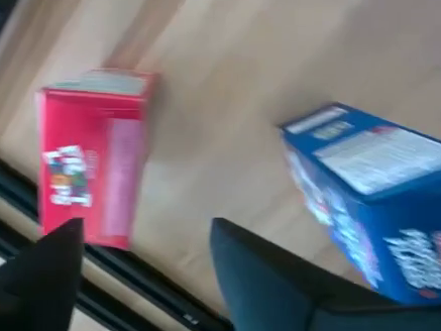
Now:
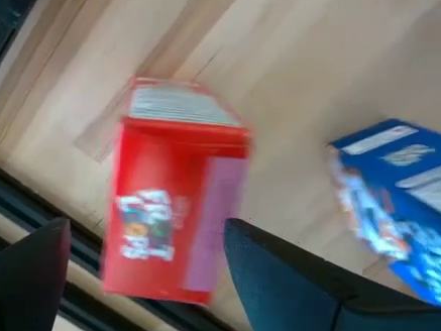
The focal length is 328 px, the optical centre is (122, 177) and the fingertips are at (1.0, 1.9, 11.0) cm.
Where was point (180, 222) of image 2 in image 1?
[93, 173]
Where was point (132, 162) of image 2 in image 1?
[51, 124]
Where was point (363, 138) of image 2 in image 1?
[305, 120]
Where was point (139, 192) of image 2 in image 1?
[60, 148]
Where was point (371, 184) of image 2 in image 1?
[301, 157]
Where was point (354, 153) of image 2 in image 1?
[295, 133]
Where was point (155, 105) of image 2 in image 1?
[81, 81]
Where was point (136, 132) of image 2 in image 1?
[53, 99]
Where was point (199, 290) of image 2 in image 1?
[118, 234]
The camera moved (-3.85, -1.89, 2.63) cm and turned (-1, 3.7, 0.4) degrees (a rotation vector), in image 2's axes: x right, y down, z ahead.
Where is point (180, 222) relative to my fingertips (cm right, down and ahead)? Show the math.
Same point in image 1: (93, 173)
Lens distortion: small
Without the rotation = (93, 173) rotated by (1, -3.7, -0.4) degrees = (71, 167)
Shift in x = 71 - 180 = -109 px
Pixels from centre = 71 - 122 = -51 px
Depth = (focal length * move right - pixels from centre * move ahead) / shift = (328 * (-3.85) - (-51) * 2.63) / (-109) = (-1262.8 - (-134.13)) / (-109) = -1128.67 / (-109) = 10.4 cm
Right of the camera = (x - centre x) * depth / focal length = (180 - 122) * 10.4 / 328 = 1.8 cm
Down from the camera = (y - centre y) * depth / focal length = (222 - 177) * 10.4 / 328 = 1.4 cm
Offset = (right, down, depth) - fingertips = (1.8, 1.4, 10.4) - (1.0, 1.9, 11.0) = (0.8, -0.5, -0.6) cm
If I closed now, would that point be between the fingertips? yes
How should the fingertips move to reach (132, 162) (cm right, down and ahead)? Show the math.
Same point in image 1: (51, 124)
Lens distortion: small
Without the rotation = (51, 124) rotated by (1, -3.7, -0.4) degrees = (28, 118)
Shift in x = 28 - 132 = -104 px
Pixels from centre = 28 - 122 = -94 px
Depth = (focal length * move right - pixels from centre * move ahead) / shift = (328 * (-3.85) - (-94) * 2.63) / (-104) = (-1262.8 - (-247.22)) / (-104) = -1015.58 / (-104) = 9.8 cm
Right of the camera = (x - centre x) * depth / focal length = (132 - 122) * 9.8 / 328 = 0.3 cm
Down from the camera = (y - centre y) * depth / focal length = (162 - 177) * 9.8 / 328 = -0.4 cm
Offset = (right, down, depth) - fingertips = (0.3, -0.4, 9.8) - (1.0, 1.9, 11.0) = (-0.7, -2.3, -1.2) cm
If I closed now, would that point be between the fingertips? no
